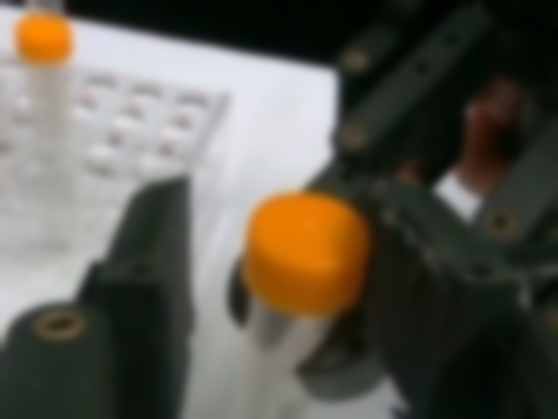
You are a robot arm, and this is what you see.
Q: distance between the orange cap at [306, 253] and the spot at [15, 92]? That's roughly 9.2 inches.
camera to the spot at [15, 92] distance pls Looks like 11.0 inches.
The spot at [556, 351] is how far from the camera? The depth is 2.5 inches.
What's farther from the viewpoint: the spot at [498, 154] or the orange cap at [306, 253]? The spot at [498, 154] is more distant.
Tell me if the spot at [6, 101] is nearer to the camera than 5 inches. no
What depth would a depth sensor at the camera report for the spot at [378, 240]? Roughly 3.9 inches.
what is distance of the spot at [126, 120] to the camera Approximately 11.1 inches.
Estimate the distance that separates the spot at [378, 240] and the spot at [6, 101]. approx 9.2 inches
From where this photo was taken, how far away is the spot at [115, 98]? It's about 11.3 inches away.
